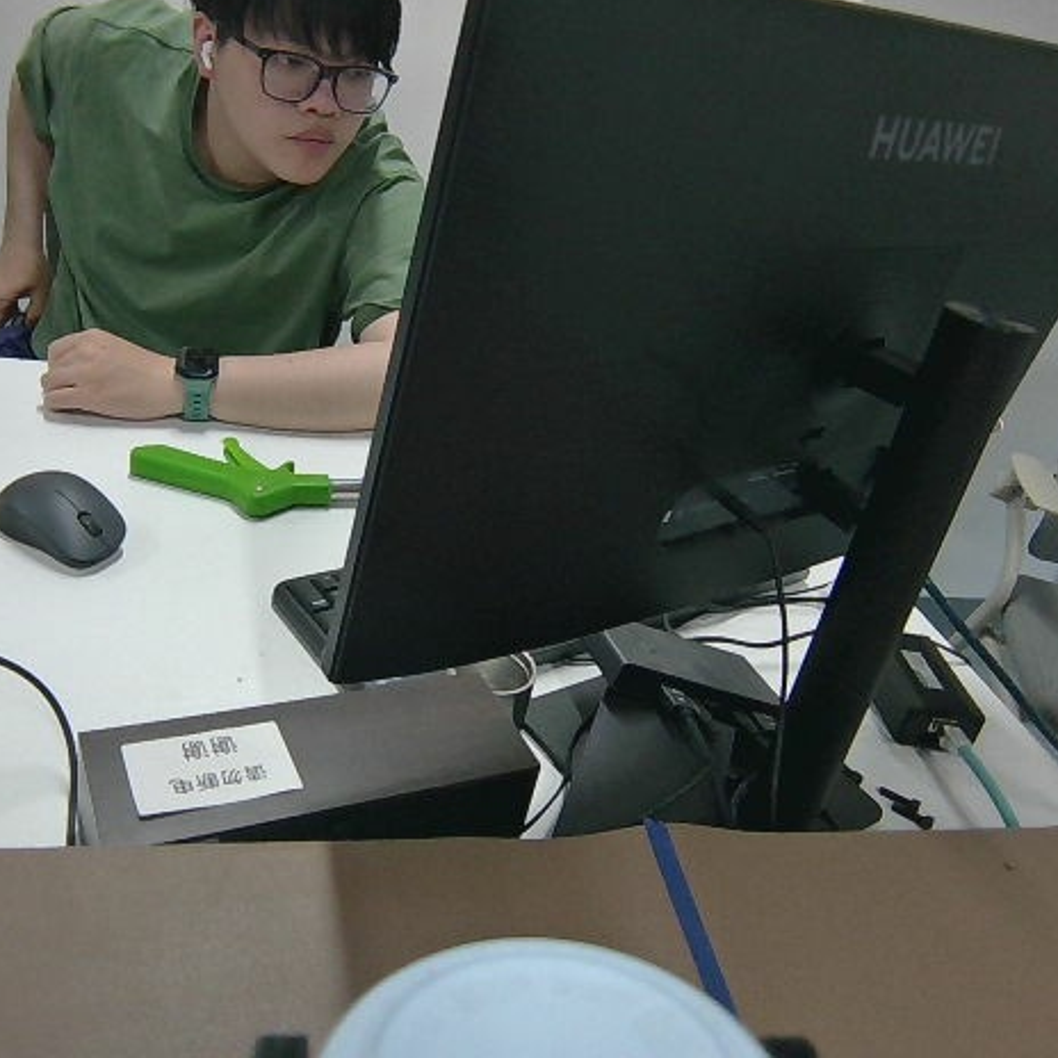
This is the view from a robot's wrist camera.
### If one person said the white label at pixel [222, 767] is left of the monitor at pixel [753, 242] and another said the monitor at pixel [753, 242] is left of the white label at pixel [222, 767], which claim would be wrong, the first claim or the second claim?
The second claim

### Moving from the white label at pixel [222, 767] to the monitor at pixel [753, 242], does the horizontal pixel coordinate increase?
Yes

